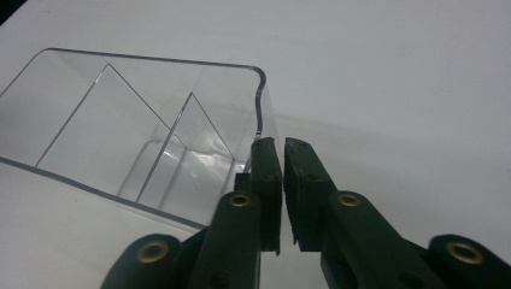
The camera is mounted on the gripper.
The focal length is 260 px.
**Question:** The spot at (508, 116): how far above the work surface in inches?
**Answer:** 0.0in

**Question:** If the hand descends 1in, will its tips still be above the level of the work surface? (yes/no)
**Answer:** Yes

